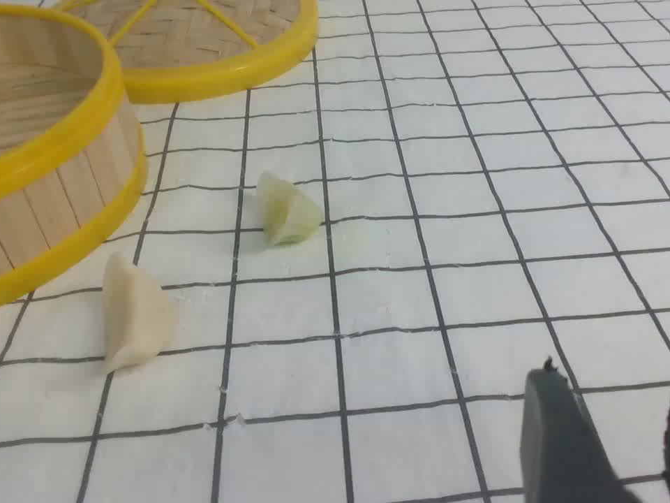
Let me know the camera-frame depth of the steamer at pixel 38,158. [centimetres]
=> Around 28.9 cm.
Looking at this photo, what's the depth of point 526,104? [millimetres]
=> Close to 424 mm.
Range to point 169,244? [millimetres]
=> It's 333 mm away.
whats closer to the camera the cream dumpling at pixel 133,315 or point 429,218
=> The cream dumpling at pixel 133,315 sits closer.
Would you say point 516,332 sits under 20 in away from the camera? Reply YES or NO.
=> YES
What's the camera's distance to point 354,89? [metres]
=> I'd estimate 0.448 m.
